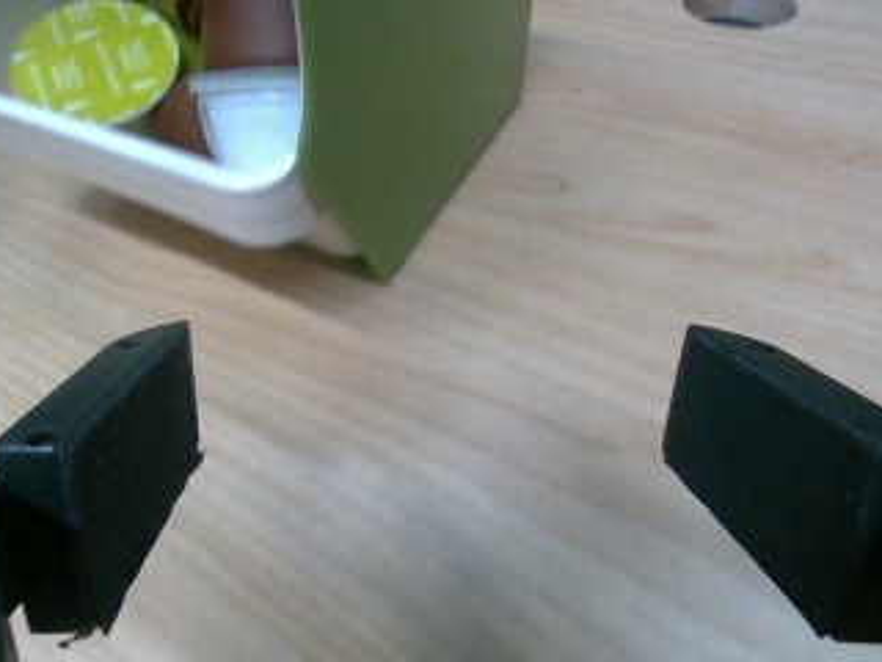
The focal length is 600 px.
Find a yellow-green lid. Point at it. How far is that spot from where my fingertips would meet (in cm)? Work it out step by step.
Where the fingertips would meet: at (418, 376), depth ≈ 11.2 cm
Yellow-green lid: at (95, 59), depth ≈ 19.0 cm
Ahead = object depth - fingertip depth = 19.0 - 11.2 = 7.8 cm
Right of the fingertips ≈ -9.7 cm
Down from the fingertips ≈ -9.6 cm
Total distance = √(ahead² + right² + down²) = √(7.8² + (-9.7)² + (-9.6)²) = 15.7 cm
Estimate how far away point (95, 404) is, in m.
0.07
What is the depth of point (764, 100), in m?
0.24
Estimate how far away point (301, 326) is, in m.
0.19
